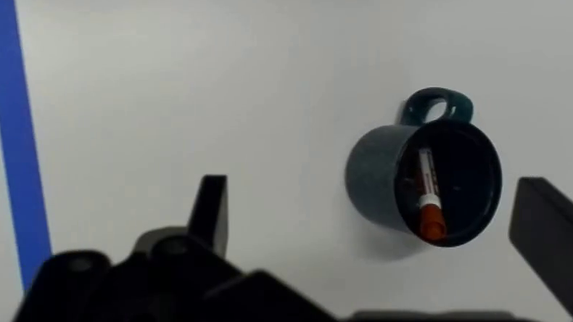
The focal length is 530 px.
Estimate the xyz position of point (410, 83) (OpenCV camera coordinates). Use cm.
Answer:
(12.1, -7.7, 52.3)

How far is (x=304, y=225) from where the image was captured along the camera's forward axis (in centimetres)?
48.7

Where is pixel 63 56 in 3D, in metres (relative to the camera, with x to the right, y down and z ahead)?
(-0.174, -0.082, 0.406)

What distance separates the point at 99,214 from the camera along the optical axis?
0.421 metres

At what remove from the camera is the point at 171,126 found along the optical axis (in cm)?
43.9

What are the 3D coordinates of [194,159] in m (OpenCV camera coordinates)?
(-0.078, -0.002, 0.447)

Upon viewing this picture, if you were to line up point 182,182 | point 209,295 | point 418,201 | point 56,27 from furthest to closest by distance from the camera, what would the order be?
point 418,201
point 182,182
point 56,27
point 209,295

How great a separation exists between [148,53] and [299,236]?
0.680ft

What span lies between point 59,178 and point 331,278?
0.255 m

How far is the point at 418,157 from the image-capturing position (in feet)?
1.591

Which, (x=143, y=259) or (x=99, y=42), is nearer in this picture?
(x=143, y=259)

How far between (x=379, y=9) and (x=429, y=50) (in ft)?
0.223

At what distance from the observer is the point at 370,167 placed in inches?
17.93

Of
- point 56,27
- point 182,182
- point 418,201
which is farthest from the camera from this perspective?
point 418,201

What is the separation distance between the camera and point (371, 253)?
0.514m

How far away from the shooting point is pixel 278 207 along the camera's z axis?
0.477 metres

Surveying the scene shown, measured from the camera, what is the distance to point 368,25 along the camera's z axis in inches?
19.82

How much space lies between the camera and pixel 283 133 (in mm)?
476

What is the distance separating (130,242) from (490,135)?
374 millimetres

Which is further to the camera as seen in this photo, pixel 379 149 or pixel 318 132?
pixel 318 132

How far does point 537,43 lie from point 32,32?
0.500 m

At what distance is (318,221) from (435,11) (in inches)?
9.47
